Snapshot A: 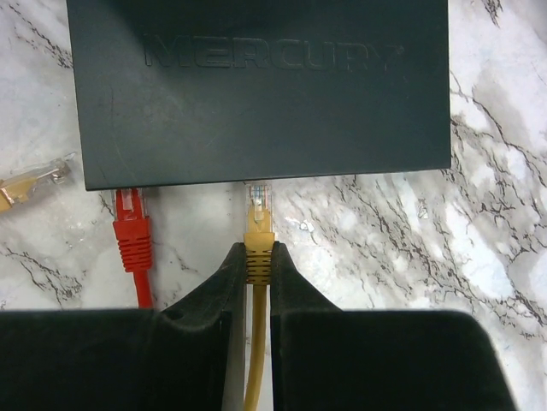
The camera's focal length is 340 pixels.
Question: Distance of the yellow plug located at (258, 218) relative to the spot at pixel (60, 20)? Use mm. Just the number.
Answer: 115

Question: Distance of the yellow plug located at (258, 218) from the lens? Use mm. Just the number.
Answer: 143

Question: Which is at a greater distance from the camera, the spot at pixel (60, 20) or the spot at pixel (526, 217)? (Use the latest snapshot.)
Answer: spot at pixel (526, 217)

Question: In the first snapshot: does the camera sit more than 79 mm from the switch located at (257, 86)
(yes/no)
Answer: Yes

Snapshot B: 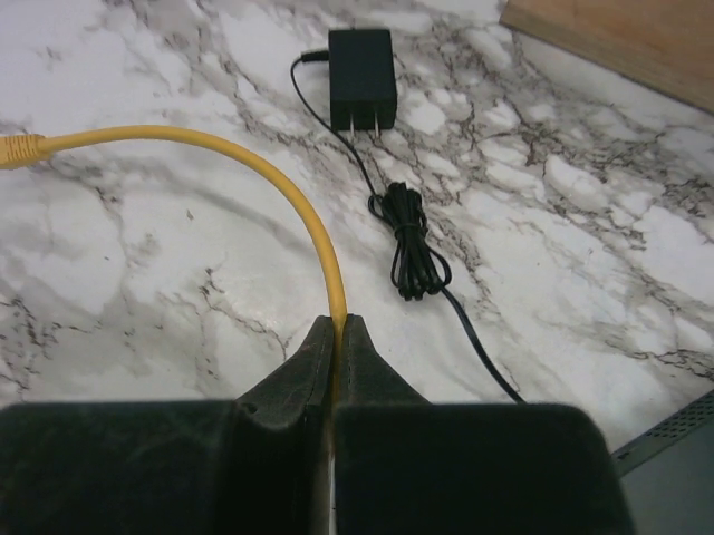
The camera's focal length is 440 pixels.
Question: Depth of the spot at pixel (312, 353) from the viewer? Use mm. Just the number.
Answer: 107

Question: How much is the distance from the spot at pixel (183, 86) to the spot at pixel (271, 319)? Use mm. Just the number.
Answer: 148

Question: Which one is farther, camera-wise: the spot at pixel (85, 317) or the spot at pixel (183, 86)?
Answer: spot at pixel (183, 86)

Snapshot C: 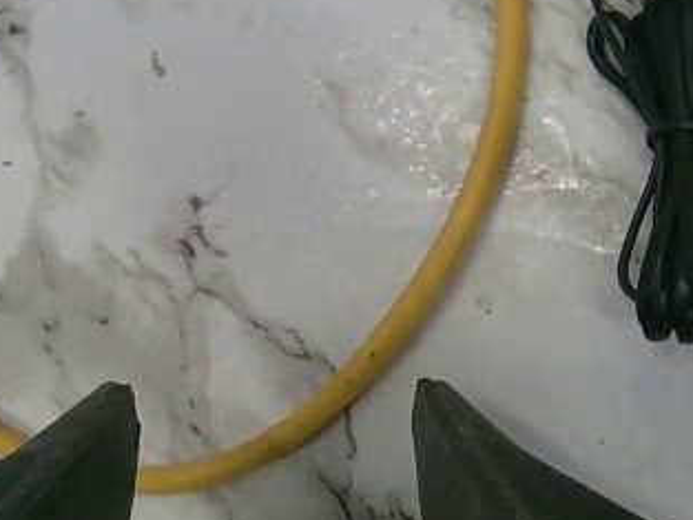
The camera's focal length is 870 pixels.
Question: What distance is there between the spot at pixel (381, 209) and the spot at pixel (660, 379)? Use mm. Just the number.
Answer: 62

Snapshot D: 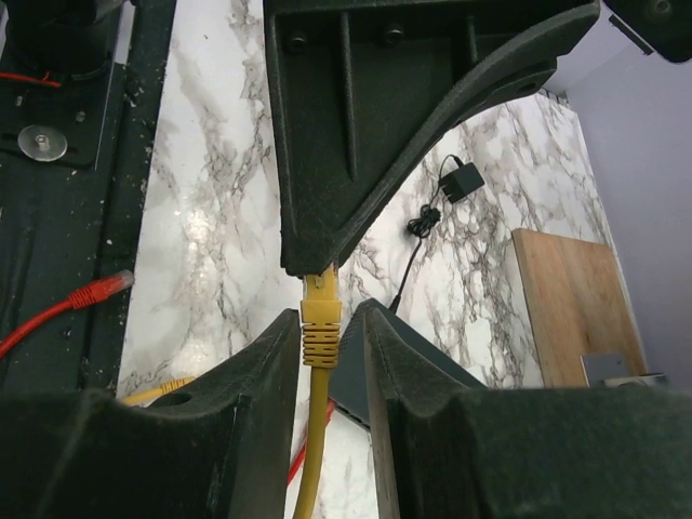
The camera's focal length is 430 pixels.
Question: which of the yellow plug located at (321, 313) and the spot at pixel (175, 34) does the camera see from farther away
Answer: spot at pixel (175, 34)

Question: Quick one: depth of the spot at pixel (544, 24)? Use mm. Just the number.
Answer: 123

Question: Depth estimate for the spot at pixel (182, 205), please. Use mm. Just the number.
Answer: 356

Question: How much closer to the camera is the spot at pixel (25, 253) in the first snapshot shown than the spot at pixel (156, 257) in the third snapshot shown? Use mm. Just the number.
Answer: 55

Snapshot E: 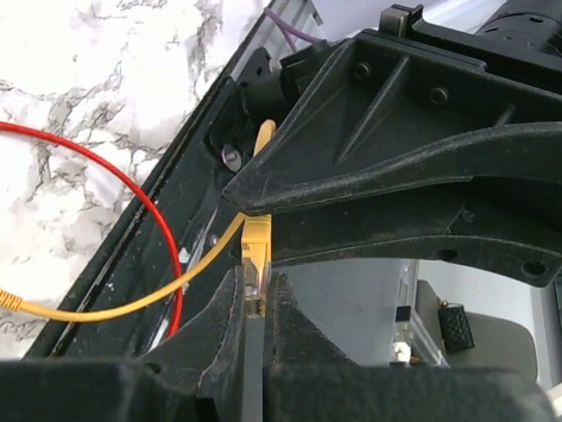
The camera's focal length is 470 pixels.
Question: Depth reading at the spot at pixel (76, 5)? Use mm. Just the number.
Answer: 381

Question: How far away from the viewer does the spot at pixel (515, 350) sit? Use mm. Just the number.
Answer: 2175

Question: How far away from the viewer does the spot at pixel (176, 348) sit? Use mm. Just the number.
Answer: 83

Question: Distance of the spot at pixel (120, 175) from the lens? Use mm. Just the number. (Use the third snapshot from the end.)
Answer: 196

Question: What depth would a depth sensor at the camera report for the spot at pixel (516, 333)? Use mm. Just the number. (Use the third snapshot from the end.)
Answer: 169

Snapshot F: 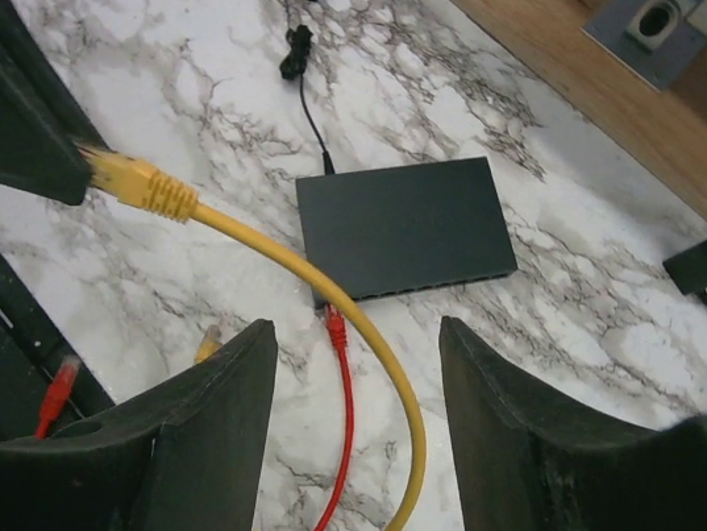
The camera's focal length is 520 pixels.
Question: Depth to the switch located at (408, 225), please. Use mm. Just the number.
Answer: 398

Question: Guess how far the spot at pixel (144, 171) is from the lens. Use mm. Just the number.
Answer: 161

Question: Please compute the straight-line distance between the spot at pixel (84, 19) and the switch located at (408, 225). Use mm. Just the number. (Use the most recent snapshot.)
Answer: 340

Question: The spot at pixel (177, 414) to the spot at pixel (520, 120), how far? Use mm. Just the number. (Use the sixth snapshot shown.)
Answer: 452

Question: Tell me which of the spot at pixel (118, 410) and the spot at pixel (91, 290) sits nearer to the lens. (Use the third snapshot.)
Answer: spot at pixel (118, 410)

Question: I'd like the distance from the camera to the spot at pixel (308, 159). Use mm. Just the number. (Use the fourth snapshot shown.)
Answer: 135

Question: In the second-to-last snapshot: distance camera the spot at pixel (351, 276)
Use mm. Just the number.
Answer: 701

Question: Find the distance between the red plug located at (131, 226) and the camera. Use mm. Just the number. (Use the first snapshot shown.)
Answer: 133

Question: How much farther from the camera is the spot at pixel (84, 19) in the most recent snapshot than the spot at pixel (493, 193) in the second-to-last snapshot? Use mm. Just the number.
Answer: 286

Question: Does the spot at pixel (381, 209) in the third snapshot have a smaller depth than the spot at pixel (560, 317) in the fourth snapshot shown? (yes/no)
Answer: Yes

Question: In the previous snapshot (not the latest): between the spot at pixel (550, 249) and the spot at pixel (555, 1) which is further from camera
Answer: spot at pixel (555, 1)

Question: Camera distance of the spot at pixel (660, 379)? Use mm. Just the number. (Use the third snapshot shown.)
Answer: 161

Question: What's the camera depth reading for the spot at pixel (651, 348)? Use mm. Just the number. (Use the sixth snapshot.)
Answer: 409

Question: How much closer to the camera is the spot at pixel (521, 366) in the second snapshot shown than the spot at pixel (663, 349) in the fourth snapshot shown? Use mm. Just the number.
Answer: 430

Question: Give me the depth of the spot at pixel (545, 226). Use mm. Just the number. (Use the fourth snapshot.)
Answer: 621

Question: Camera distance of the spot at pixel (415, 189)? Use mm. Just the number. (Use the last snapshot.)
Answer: 407

